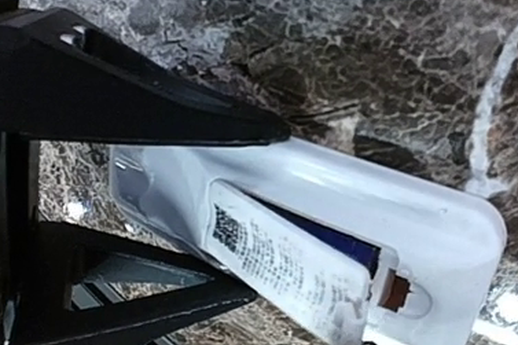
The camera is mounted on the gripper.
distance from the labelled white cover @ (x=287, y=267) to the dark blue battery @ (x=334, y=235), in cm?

1.4 centimeters

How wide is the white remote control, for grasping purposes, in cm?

4.1 centimeters

